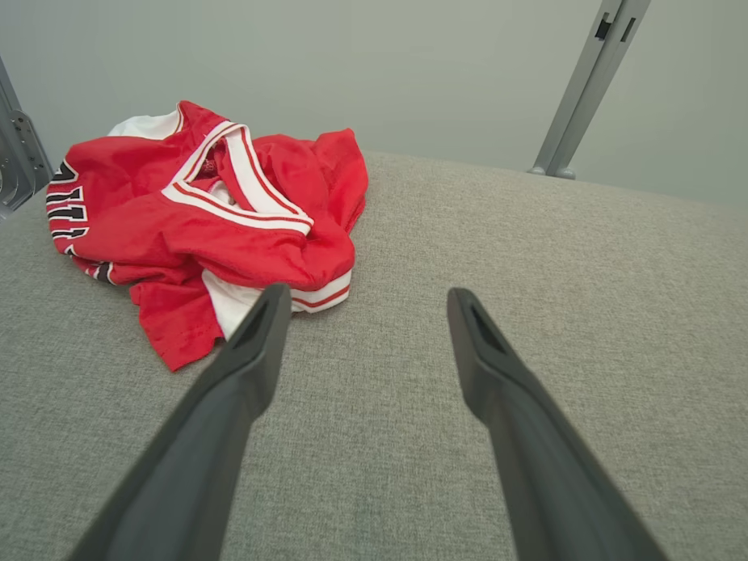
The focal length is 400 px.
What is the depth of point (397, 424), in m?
0.19
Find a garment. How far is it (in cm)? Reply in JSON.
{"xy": [204, 213], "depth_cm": 22.6}
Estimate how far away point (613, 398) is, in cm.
21.0
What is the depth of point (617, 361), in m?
0.23
